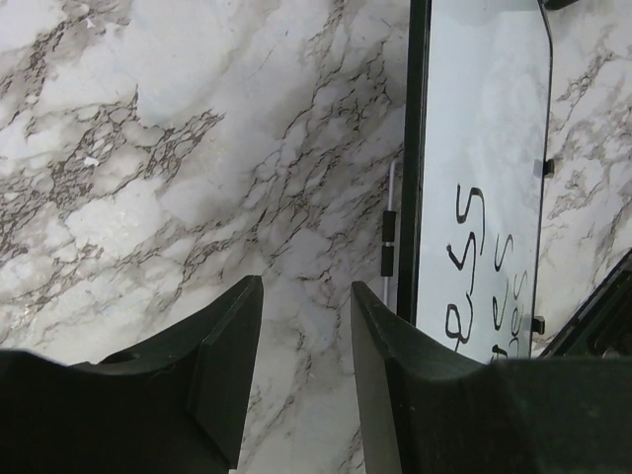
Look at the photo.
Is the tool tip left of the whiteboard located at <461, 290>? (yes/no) yes
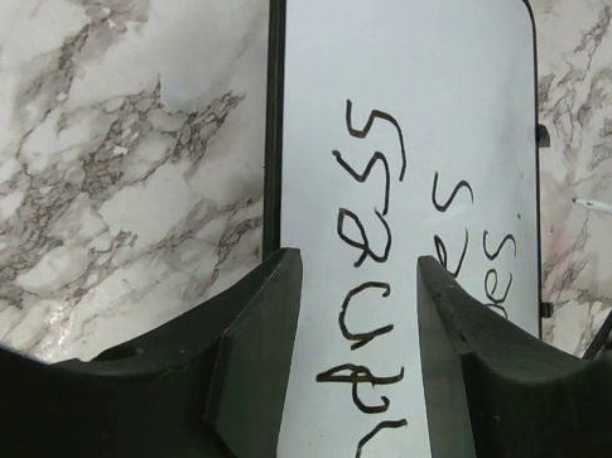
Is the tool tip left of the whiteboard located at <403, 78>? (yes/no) yes
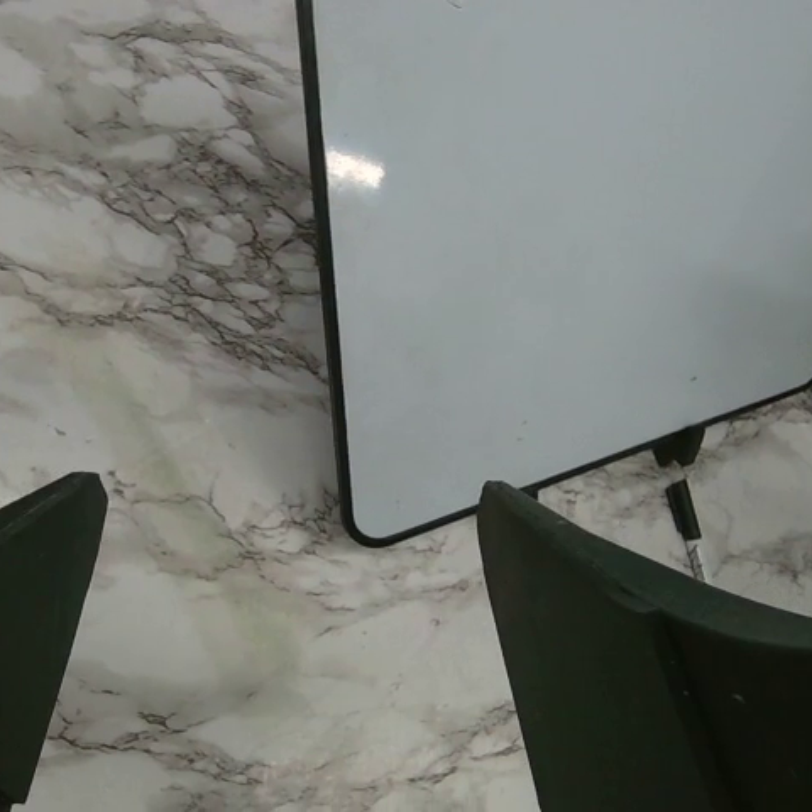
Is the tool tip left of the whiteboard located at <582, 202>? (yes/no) yes
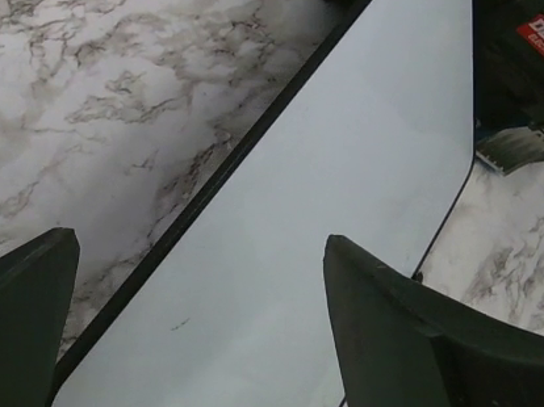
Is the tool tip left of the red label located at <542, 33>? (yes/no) yes
